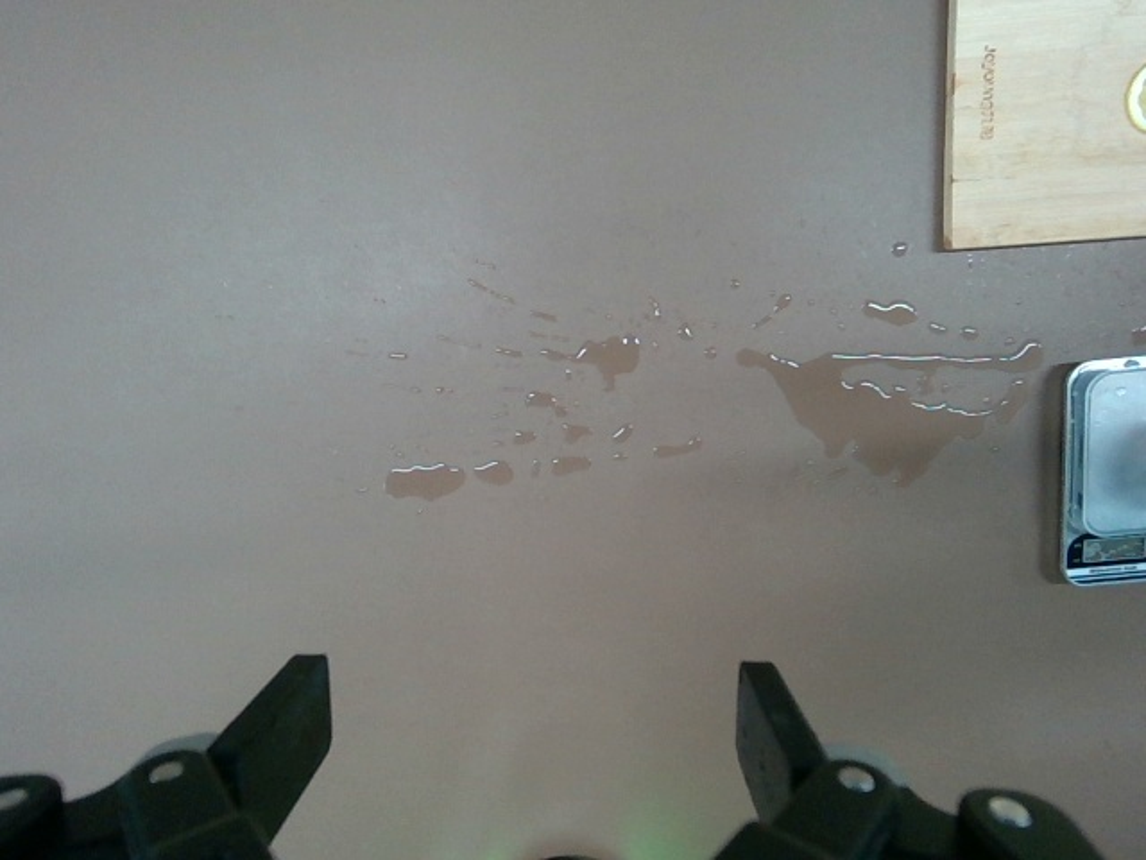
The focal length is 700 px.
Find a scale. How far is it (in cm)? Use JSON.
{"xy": [1103, 430], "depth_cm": 57.4}
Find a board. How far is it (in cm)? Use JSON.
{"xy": [1044, 160], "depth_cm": 56.0}
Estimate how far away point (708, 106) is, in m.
0.569
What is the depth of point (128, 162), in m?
0.585
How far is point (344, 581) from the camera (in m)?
0.656
